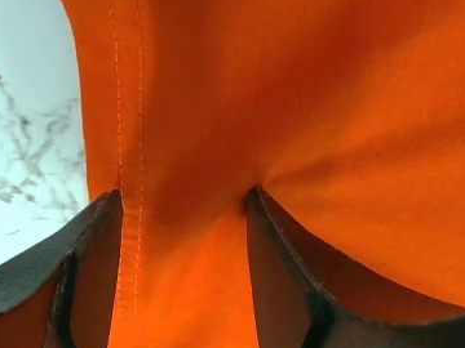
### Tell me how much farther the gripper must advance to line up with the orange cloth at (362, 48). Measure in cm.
1.3 centimeters.

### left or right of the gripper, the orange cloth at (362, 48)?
Right.

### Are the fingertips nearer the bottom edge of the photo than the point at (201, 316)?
No.

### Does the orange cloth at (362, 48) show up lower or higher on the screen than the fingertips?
Higher.

